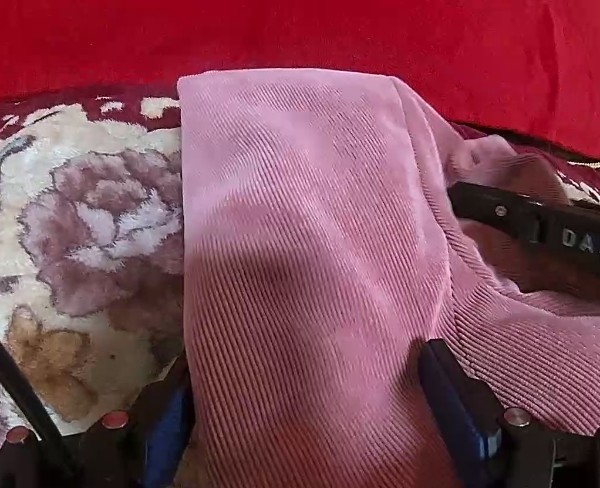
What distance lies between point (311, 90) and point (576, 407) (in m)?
0.175

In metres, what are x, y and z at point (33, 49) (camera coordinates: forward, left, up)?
(0.270, 0.293, 0.214)

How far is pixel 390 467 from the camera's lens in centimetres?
8.7

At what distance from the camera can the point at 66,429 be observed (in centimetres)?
11.4

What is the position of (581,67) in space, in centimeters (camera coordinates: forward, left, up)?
(40.6, -46.2, 29.7)

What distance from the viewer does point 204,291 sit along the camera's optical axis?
116 mm

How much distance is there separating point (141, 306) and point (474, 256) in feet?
0.520

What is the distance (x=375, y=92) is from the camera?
172mm

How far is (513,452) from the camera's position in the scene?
0.194 feet

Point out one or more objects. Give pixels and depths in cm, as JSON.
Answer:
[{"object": "floral plush cover", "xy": [20, 225], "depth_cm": 16.3}, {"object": "pink corduroy garment", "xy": [314, 260], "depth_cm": 11.8}]

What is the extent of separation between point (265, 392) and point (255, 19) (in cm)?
36.2

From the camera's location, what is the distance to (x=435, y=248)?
5.39 inches

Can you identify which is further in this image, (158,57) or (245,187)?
(158,57)

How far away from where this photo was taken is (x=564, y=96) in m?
0.400

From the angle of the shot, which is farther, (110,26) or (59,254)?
(110,26)

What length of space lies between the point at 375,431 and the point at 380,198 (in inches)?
3.46

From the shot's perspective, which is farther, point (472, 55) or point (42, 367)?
point (472, 55)

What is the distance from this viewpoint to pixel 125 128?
237 millimetres
